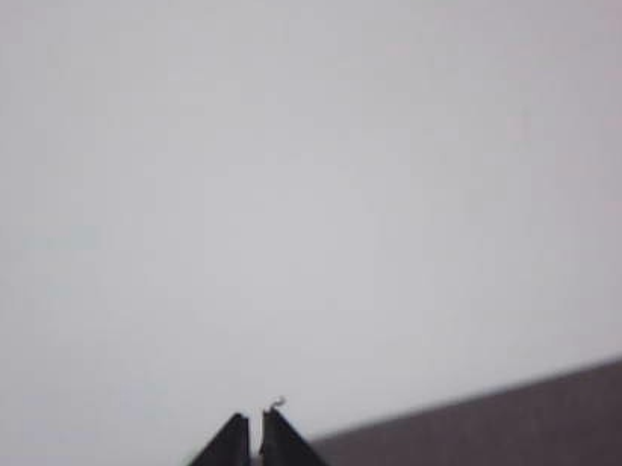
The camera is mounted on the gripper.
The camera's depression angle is 9 degrees.
